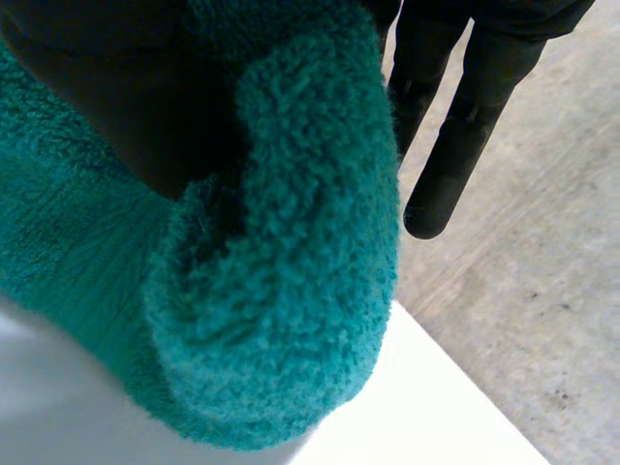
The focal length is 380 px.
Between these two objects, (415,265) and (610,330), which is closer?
(610,330)

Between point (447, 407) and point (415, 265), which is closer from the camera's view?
point (447, 407)

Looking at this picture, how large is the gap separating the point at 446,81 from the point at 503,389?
1.649ft

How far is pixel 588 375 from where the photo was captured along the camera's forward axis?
0.495 meters

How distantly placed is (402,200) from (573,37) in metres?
0.354

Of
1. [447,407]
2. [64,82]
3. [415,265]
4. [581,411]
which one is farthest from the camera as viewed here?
[415,265]

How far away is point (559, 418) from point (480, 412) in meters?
0.146

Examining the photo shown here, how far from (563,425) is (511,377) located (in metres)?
0.079

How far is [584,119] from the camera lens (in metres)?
0.552

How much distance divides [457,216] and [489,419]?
0.977 ft

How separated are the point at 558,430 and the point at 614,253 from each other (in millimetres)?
247

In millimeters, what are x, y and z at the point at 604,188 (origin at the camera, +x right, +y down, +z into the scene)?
(415, -57, 525)

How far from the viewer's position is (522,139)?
1.928 feet

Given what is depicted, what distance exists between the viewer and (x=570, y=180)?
0.547 m

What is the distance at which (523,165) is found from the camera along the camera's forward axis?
58.0cm

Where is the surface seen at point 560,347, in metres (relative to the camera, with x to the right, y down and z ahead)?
(0.346, 0.161, 0.515)

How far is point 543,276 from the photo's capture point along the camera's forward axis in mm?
541

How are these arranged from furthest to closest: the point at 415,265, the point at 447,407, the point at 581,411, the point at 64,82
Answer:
the point at 415,265 > the point at 581,411 > the point at 447,407 > the point at 64,82

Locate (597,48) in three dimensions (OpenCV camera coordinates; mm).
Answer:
(431, -268, 562)

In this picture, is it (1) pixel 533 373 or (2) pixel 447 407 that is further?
(1) pixel 533 373

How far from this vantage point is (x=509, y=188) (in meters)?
0.584

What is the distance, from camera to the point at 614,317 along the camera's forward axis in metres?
0.494

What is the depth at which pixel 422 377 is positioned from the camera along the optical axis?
387 millimetres
